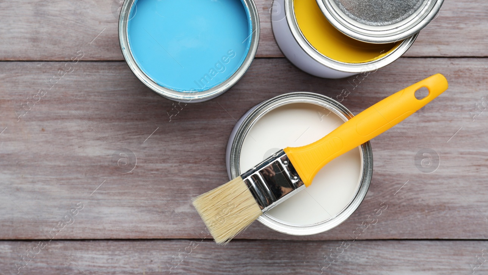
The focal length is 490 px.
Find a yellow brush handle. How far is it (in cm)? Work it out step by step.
Pixel: (363, 127)
Edge pixels: (295, 167), (445, 78)
Size in pixels = √((445 - 295)² + (167 - 78)²) = 174 px
Real size ≈ 12.3 cm
Depth = focal length · real size / size in pixels = 490 · 12.3 / 174 = 34.6 cm
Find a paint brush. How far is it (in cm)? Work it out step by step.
Pixel: (303, 163)
Edge pixels: (204, 221), (445, 79)
Size in pixels = √((445 - 204)² + (221 - 79)²) = 280 px
Real size ≈ 19.7 cm
Depth = focal length · real size / size in pixels = 490 · 19.7 / 280 = 34.5 cm
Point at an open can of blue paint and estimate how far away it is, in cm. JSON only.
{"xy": [188, 30], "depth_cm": 35.6}
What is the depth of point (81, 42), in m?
0.410
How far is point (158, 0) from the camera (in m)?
0.362
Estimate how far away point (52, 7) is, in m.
0.411
